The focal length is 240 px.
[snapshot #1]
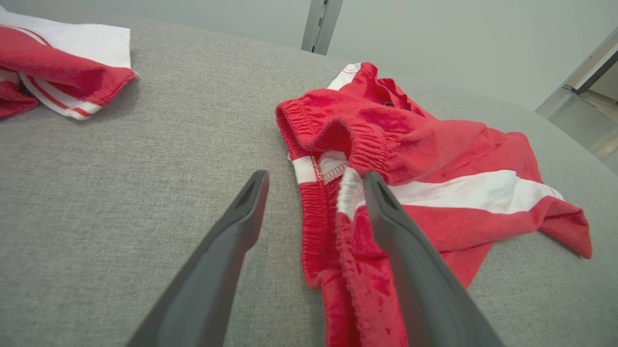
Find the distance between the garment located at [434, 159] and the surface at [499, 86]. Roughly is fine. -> 94 cm
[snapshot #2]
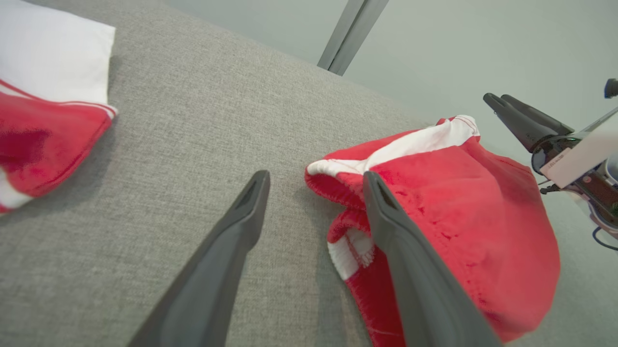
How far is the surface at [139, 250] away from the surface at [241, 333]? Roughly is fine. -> 5 cm
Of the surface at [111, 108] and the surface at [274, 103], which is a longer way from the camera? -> the surface at [274, 103]
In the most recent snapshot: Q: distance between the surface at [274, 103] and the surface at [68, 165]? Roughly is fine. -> 14 cm
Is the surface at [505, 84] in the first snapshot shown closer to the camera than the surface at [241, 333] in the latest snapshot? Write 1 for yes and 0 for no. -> 0
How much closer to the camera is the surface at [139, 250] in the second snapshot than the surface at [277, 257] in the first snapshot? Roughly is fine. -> 4 cm
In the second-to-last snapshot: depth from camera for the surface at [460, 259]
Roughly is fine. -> 16 cm
